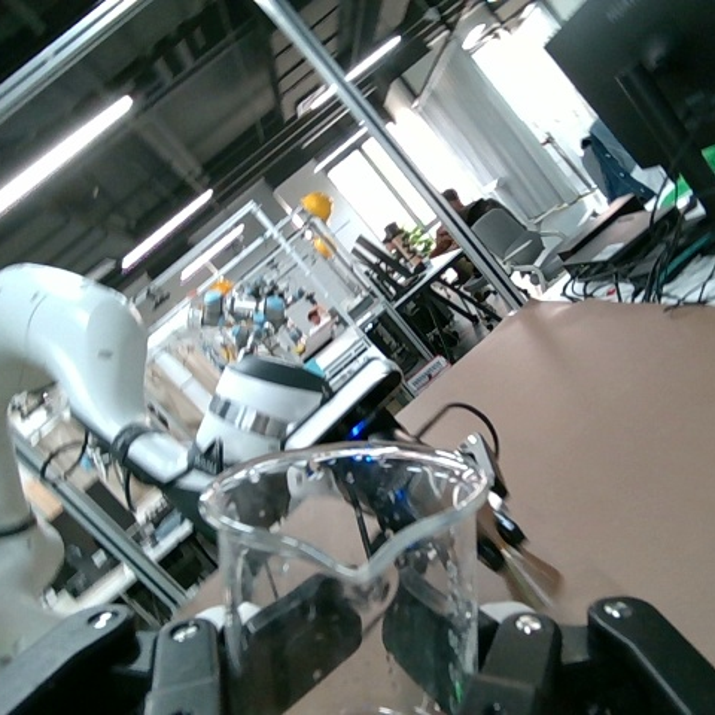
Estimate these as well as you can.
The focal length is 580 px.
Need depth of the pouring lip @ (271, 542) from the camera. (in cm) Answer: Somewhere near 10.1 centimeters.
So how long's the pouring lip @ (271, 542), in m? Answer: 0.052 meters.
